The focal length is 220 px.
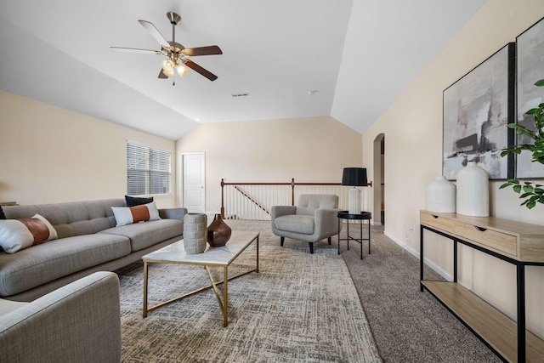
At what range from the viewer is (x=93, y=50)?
311cm

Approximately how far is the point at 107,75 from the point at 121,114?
1.22 meters

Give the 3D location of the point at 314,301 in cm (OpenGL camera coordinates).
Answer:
(37, -103, -189)

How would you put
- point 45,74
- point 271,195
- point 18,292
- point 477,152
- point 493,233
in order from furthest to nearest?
1. point 271,195
2. point 45,74
3. point 477,152
4. point 18,292
5. point 493,233

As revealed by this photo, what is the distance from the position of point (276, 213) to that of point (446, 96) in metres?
2.55

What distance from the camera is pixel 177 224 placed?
3.09m

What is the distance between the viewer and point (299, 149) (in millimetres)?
6438

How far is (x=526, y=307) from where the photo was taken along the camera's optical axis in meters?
1.40

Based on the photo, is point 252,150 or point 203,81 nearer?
point 203,81

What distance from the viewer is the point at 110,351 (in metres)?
0.96

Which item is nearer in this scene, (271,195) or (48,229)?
(48,229)

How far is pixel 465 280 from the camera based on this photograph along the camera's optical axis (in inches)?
78.0

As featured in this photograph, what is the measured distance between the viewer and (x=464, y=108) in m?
1.98

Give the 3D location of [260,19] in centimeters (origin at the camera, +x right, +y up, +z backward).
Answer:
(-14, 194, -263)

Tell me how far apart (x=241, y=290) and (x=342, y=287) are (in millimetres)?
976

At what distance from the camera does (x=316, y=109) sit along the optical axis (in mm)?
5754

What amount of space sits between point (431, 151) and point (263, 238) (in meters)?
2.87

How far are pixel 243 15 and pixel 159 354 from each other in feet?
10.6

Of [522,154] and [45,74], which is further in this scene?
[45,74]

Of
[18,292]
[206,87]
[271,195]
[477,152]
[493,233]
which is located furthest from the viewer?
[271,195]

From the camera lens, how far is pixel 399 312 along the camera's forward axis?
1.72 meters

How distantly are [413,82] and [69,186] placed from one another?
19.6 feet

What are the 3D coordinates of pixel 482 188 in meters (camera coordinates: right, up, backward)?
(1.57, -0.05, -1.64)
